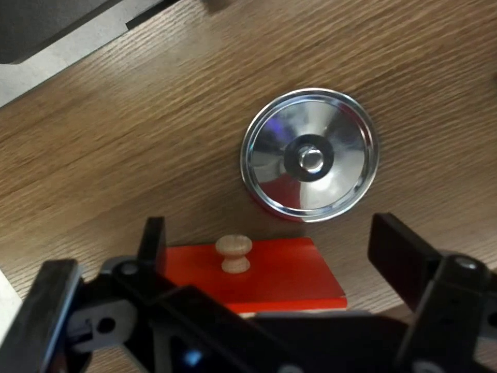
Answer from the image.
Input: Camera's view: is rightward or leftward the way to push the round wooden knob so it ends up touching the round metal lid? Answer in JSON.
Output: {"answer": "rightward"}
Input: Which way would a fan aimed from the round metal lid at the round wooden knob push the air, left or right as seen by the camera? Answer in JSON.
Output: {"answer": "left"}
